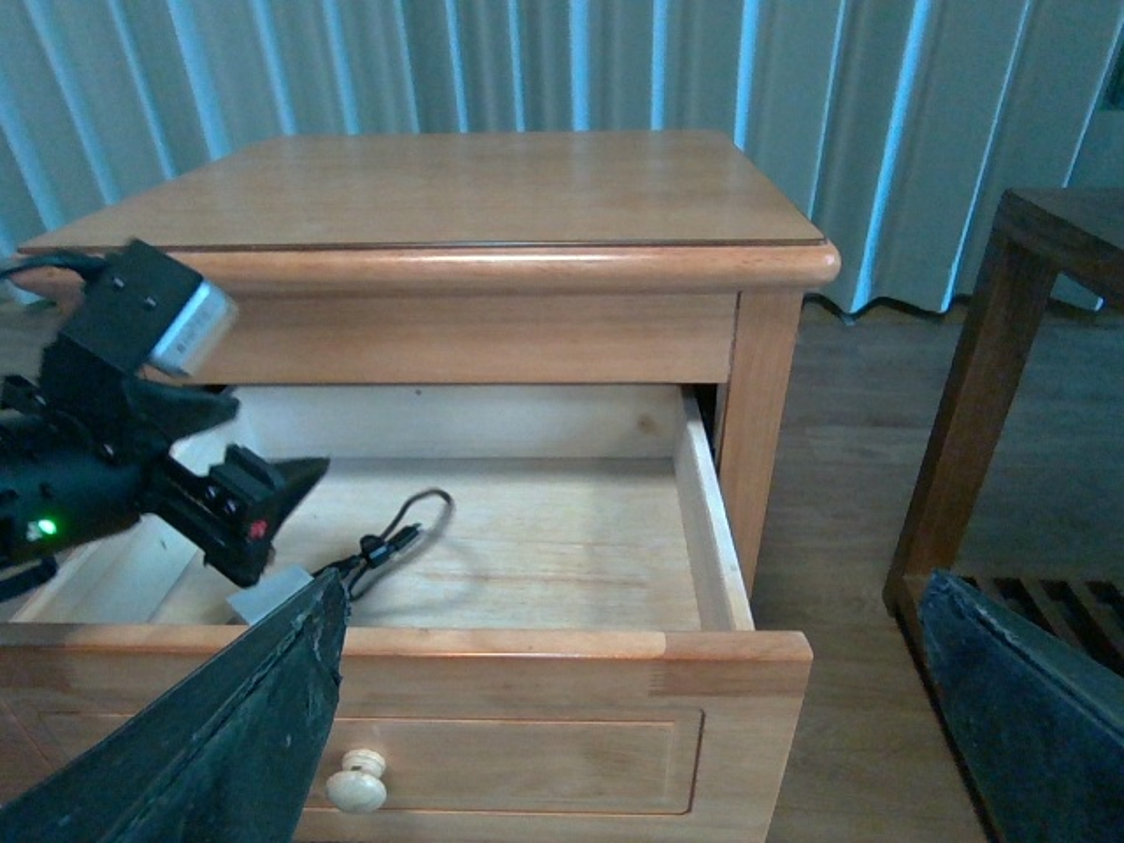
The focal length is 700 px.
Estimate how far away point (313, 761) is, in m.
0.088
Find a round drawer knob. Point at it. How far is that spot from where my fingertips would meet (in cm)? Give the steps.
Where the fingertips would meet: pixel (617, 586), depth ~ 10.0 cm
Round drawer knob: pixel (357, 791), depth ~ 28.7 cm
Ahead = object depth - fingertip depth = 28.7 - 10.0 = 18.7 cm
Right of the fingertips ~ -9.3 cm
Down from the fingertips ~ 12.7 cm
Distance = sqrt(ahead**2 + right**2 + down**2) = sqrt(18.7**2 + (-9.3)**2 + 12.7**2) = 24.4 cm
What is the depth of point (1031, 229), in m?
0.571
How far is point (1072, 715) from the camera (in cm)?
7.3
